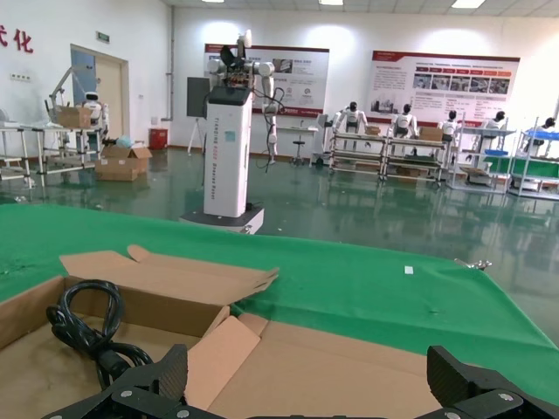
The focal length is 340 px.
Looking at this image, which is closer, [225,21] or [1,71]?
[1,71]

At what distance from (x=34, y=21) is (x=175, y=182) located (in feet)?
9.412

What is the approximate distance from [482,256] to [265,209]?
2180 mm

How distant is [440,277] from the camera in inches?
26.09

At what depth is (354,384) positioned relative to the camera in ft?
1.227

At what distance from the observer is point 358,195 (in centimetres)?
481.2

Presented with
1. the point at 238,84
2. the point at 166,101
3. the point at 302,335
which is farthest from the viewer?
the point at 166,101

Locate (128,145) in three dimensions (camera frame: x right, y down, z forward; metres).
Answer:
(-2.272, -0.987, 5.074)

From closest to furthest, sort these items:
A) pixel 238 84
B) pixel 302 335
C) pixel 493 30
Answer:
pixel 302 335
pixel 238 84
pixel 493 30

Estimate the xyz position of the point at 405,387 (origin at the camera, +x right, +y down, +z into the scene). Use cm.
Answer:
(13.7, 19.4, 37.5)

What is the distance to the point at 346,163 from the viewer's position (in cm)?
624.8

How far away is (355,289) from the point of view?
603 mm

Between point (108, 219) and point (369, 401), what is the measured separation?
76.3 centimetres

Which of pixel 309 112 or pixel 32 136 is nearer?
pixel 32 136

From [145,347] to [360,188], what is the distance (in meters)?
4.951

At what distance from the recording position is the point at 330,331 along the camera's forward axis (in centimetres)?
47.8

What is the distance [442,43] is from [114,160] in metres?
5.700

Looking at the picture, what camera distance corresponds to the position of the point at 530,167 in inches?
201.04

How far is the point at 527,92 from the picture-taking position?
5794 millimetres

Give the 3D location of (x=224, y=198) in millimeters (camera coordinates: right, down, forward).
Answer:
(-435, -99, 2605)

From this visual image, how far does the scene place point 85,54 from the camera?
534.9 cm

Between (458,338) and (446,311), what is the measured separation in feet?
0.242
